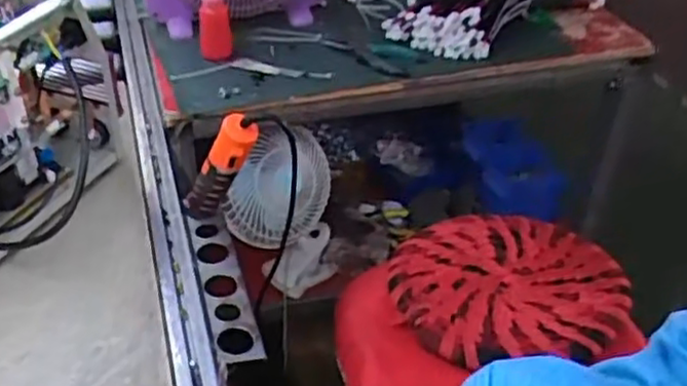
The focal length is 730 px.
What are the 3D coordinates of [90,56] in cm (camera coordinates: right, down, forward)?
(-32.6, -17.7, 92.1)

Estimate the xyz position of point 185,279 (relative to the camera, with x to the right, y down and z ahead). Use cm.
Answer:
(-18.0, 9.9, 81.2)

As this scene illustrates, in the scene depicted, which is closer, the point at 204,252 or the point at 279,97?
the point at 204,252

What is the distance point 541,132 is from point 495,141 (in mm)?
90

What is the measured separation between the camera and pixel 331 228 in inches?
54.12

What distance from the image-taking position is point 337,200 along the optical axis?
4.808 feet

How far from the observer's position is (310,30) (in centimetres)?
125.3

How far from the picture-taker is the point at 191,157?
1072 mm

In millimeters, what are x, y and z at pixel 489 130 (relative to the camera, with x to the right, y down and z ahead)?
(288, -123, 1543)

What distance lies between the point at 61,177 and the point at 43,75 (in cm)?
14.9

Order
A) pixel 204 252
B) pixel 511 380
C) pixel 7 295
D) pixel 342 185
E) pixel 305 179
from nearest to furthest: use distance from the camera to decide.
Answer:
pixel 511 380 → pixel 7 295 → pixel 204 252 → pixel 305 179 → pixel 342 185

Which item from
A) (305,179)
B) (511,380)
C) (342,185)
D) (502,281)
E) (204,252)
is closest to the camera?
(511,380)

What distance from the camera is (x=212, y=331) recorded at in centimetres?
76.0

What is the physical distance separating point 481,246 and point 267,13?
52.1 cm

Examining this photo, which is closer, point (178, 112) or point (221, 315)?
point (221, 315)

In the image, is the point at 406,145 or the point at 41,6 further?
the point at 406,145

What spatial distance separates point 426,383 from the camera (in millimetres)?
894

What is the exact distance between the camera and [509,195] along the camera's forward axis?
1440 mm

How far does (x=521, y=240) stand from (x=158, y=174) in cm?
52.3

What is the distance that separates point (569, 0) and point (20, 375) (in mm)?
1032

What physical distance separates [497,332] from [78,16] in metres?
0.65

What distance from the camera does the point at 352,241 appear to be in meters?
1.37

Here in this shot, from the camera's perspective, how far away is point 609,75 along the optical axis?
1217mm
